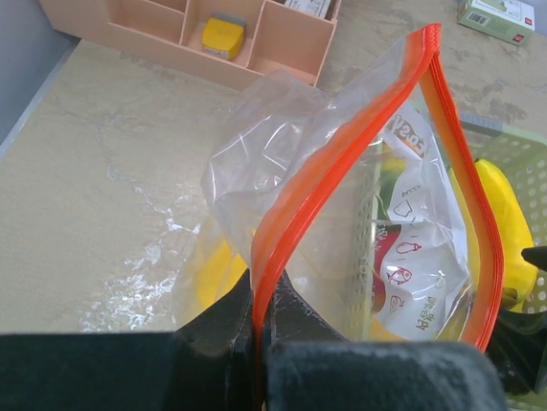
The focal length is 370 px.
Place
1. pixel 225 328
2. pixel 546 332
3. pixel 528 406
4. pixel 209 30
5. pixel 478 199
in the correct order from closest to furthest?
pixel 225 328 < pixel 478 199 < pixel 546 332 < pixel 528 406 < pixel 209 30

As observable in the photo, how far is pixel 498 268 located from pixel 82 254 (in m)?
0.366

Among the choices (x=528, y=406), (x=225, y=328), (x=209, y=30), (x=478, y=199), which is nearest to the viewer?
(x=225, y=328)

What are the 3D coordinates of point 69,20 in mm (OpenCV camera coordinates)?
(-236, -214, 434)

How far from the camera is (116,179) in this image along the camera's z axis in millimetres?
402

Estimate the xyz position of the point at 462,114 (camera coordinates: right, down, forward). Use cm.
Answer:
(20.7, -10.0, 39.9)

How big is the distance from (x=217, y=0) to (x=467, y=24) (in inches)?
15.83

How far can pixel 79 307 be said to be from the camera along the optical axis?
0.355 m

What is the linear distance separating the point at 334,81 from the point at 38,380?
1.664 feet

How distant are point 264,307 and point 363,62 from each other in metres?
0.494

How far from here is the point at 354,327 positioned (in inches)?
8.66

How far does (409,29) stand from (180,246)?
46.3 cm

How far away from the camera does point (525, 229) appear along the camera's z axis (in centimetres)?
37.2

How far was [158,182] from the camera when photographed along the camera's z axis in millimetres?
408

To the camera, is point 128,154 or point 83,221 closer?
point 83,221

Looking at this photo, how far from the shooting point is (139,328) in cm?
35.6

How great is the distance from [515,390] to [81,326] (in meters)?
0.407

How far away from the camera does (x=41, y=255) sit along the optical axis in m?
0.365

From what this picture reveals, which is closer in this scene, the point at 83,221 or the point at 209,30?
the point at 83,221

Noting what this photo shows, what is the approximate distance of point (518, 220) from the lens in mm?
372

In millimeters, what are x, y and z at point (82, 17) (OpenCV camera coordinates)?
(-215, -212, 424)

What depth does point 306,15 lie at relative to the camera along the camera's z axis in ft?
1.340

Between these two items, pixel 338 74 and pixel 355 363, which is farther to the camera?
pixel 338 74
